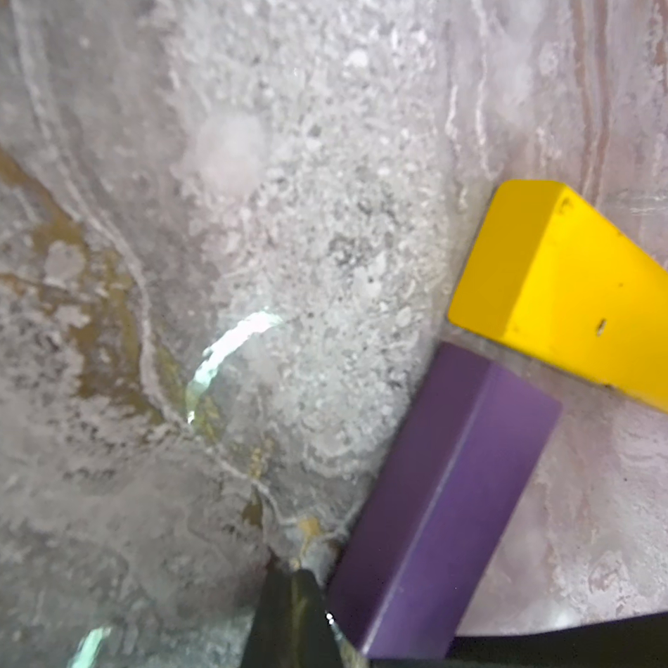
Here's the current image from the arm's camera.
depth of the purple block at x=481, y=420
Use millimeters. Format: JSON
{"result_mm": 92}

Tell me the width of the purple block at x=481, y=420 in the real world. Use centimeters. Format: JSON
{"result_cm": 3.1}

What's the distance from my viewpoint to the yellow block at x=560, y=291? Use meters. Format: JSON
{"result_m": 0.093}

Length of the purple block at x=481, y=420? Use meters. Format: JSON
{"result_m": 0.059}

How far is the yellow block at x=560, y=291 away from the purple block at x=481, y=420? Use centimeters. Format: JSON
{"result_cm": 2.9}

